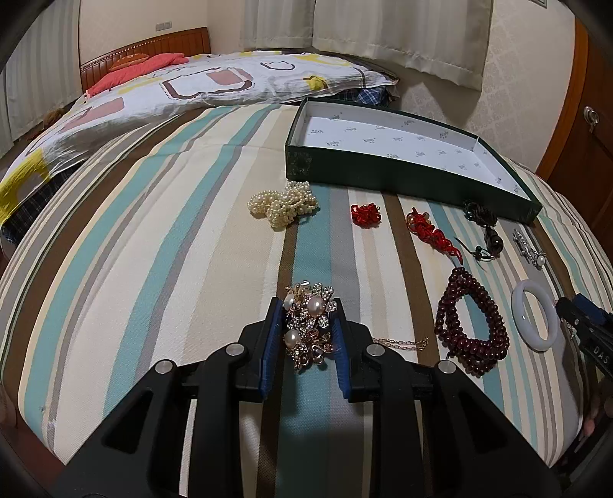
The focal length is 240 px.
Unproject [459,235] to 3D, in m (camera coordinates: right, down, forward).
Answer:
(0.142, -0.011, 0.186)

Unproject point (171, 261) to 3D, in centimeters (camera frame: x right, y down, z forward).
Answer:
(-9.5, 1.0, 14.7)

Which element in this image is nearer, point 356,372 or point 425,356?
point 356,372

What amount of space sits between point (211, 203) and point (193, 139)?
16.4 cm

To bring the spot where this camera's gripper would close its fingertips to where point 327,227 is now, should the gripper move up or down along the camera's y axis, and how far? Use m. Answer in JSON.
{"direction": "up", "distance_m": 0.050}

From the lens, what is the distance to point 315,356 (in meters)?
0.112

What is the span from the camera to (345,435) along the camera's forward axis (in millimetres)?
87

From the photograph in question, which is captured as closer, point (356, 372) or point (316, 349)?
point (356, 372)

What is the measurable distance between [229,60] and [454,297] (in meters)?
1.234

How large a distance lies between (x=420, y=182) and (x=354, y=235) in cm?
9.4

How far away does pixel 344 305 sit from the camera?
0.136 metres

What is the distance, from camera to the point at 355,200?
0.669 feet

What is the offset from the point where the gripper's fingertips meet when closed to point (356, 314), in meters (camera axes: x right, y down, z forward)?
(0.029, 0.005, 0.002)

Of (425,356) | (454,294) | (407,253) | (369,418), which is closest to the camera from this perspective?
(369,418)

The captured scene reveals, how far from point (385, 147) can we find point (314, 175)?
148 millimetres

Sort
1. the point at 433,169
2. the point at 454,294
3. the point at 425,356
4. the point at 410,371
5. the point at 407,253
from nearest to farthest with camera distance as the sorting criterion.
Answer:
the point at 410,371, the point at 425,356, the point at 454,294, the point at 407,253, the point at 433,169

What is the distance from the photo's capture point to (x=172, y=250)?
0.153 m

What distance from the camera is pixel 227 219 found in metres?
0.178

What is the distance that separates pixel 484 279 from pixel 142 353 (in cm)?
25.0

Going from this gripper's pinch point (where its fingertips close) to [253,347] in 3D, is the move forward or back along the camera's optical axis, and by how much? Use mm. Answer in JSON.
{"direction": "back", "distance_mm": 54}

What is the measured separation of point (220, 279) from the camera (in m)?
0.142

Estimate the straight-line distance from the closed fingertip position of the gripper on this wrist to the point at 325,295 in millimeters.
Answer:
13

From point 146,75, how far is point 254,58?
0.893 metres

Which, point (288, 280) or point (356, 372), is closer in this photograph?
point (356, 372)

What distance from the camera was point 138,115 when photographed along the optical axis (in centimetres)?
36.7

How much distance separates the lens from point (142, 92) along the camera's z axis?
0.428m

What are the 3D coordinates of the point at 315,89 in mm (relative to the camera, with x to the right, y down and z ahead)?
(29, -514, 647)
